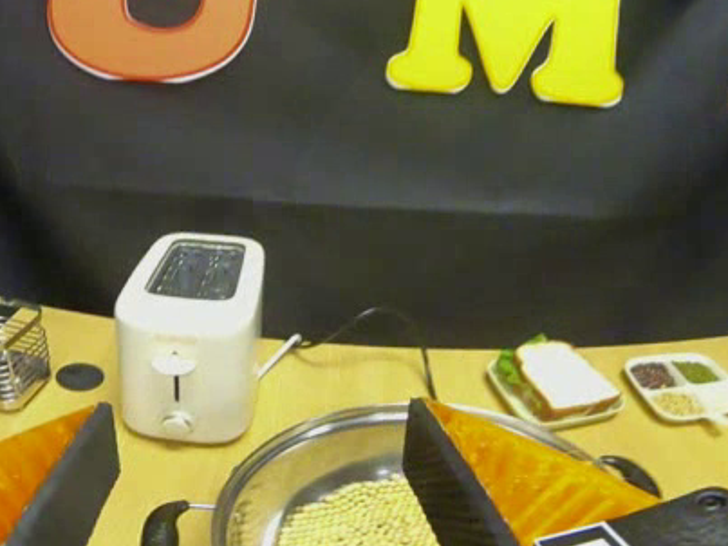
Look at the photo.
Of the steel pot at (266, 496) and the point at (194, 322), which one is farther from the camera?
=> the point at (194, 322)
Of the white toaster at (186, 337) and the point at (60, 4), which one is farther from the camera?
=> the point at (60, 4)
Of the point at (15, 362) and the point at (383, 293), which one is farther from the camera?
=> the point at (383, 293)
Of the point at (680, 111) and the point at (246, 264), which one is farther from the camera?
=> the point at (680, 111)
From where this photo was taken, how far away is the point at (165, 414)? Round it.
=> about 49 cm
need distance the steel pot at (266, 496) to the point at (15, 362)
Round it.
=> about 31 cm
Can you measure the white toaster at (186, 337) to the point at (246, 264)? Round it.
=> about 14 cm
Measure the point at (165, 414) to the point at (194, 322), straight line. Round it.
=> about 11 cm
